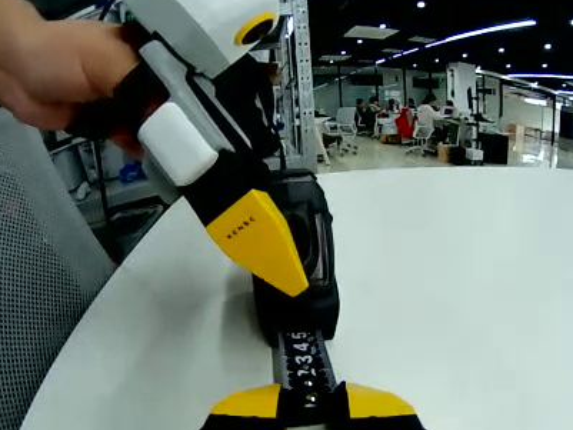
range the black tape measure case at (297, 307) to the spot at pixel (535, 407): 129 mm
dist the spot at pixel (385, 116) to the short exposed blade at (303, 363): 5864 mm
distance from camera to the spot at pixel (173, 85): 114 mm
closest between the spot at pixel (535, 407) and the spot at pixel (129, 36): the spot at pixel (535, 407)
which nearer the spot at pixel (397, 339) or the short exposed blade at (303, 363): the short exposed blade at (303, 363)
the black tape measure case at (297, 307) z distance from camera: 142 mm
